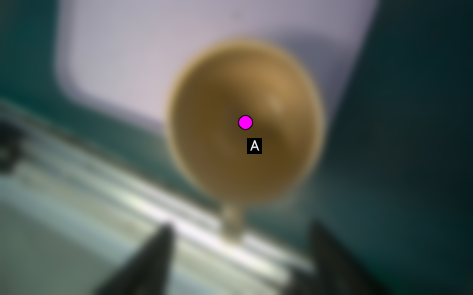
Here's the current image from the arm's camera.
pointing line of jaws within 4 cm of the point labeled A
Yep
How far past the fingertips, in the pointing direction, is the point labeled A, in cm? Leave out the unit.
8.8
